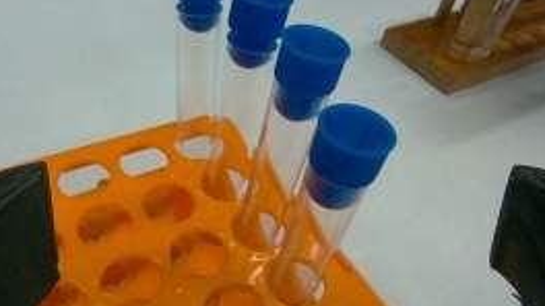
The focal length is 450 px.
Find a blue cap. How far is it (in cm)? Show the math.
Location: (314, 50)
Endpoints: (285, 115), (322, 28)
Size in the image = √((322 − 285)² + (115 − 28)²) = 95 px
Actual size ≈ 2.3 cm
Distance from the camera = focal length × actual size ÷ size in the image = 450 × 2.3 ÷ 95 = 10.9 cm
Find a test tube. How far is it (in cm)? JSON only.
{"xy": [354, 137], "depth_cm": 9.4}
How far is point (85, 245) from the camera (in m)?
0.14
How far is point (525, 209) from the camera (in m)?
0.07
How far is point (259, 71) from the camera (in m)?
0.13
